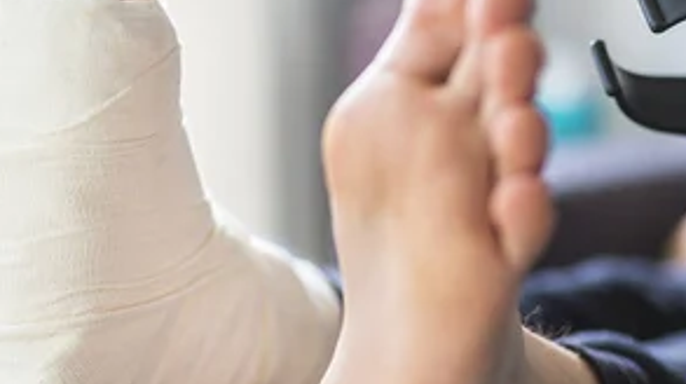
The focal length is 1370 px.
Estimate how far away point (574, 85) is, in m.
2.266
